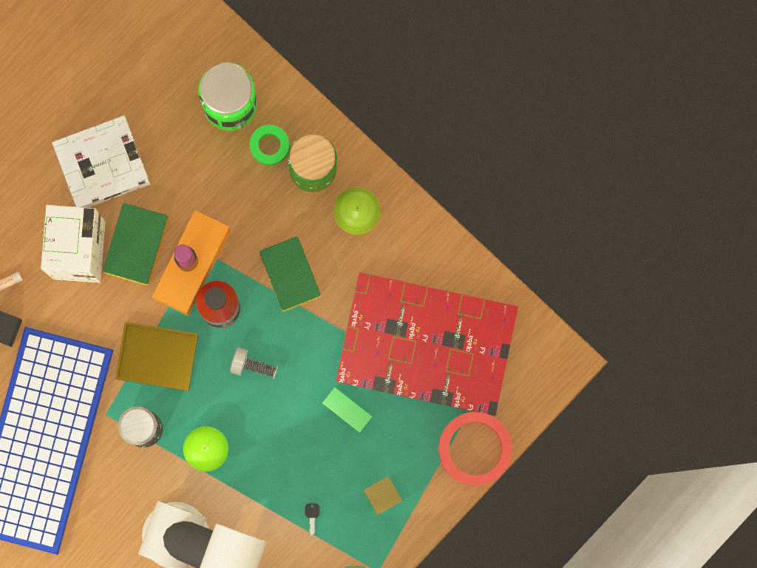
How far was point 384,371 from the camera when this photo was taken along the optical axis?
11.476 ft

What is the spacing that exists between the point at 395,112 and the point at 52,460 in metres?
1.222

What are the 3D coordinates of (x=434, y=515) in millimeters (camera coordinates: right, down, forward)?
(80, 331, 3501)

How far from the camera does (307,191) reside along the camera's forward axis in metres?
3.540

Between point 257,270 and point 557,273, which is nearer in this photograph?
point 257,270

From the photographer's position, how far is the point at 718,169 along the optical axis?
4.450 m

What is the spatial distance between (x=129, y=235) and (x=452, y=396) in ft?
1.691

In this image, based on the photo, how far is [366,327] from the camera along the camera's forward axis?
3.503 metres

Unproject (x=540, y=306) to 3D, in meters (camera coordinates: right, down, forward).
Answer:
(0.234, 0.032, 3.532)

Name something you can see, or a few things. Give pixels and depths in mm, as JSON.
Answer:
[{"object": "jar", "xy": [228, 96], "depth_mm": 3407}, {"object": "sponge", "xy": [135, 244], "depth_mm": 3500}]

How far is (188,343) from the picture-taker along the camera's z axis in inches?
138.25

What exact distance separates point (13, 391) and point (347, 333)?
481 mm

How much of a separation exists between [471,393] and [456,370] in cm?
3.9

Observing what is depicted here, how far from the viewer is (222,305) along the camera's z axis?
10.998 ft

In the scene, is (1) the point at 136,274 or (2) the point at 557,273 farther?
(2) the point at 557,273

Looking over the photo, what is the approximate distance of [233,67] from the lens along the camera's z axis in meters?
3.411

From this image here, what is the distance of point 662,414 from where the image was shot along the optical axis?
14.455 feet
